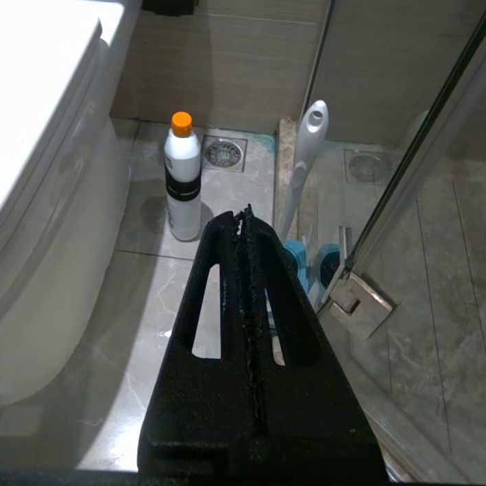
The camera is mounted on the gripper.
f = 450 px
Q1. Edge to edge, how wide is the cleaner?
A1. 2.4 inches

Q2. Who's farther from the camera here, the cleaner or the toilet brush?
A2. the cleaner

